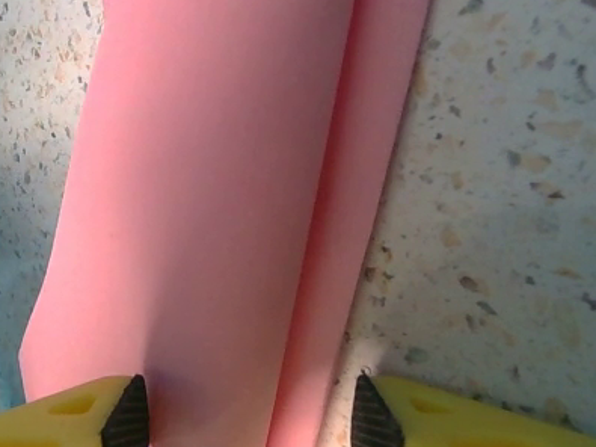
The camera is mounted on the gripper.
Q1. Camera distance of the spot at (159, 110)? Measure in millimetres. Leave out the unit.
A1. 102

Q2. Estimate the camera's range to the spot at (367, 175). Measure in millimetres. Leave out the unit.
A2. 86

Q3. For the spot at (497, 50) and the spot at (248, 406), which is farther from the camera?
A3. spot at (248, 406)

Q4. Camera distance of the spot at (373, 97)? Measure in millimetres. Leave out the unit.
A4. 83

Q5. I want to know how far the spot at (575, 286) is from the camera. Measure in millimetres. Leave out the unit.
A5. 75

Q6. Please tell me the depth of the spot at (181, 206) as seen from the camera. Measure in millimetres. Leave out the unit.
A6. 100

